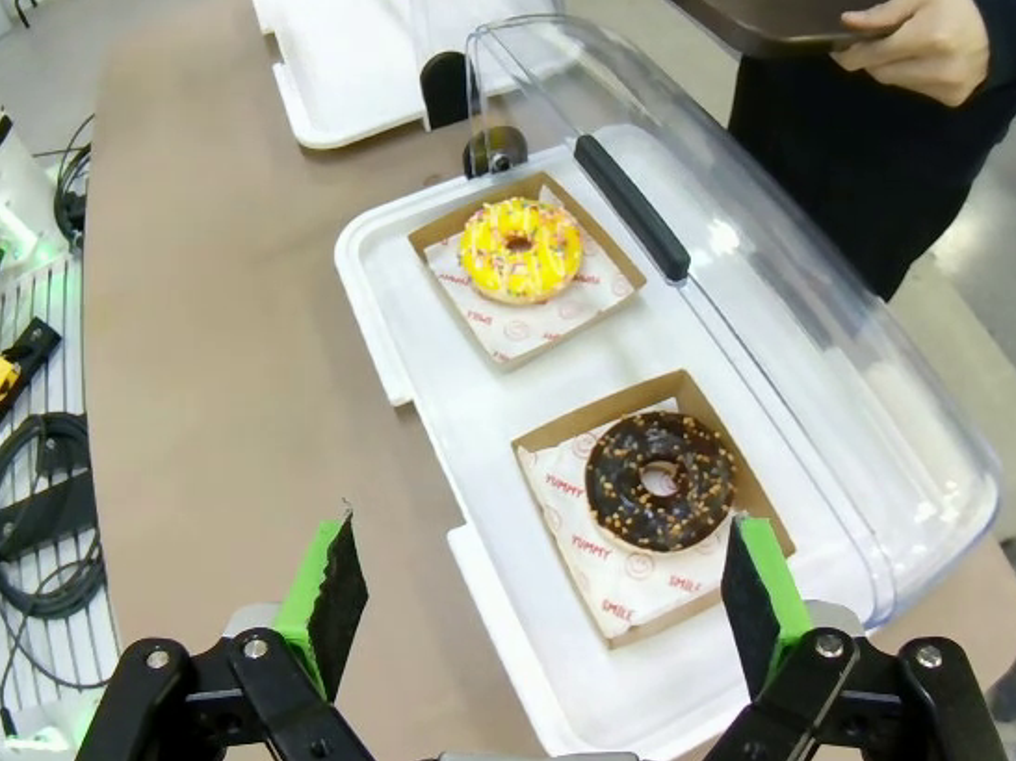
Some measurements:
Query: Estimate how far from the lens the chocolate donut near (673, 444) is. [cm] Tell me briefly.
Result: Maybe 41.0 centimetres.
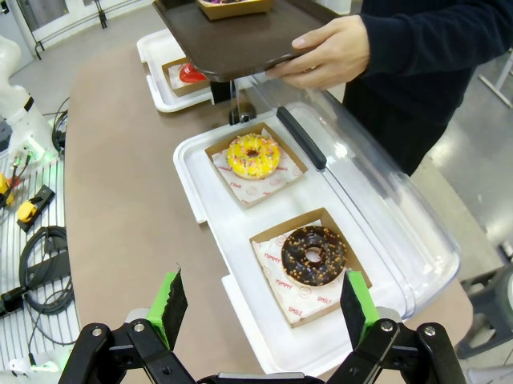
Query: Estimate how far from the lens the yellow sprinkled donut near (253, 154) is. [cm] Tell me briefly.
Result: Maybe 50.8 centimetres.
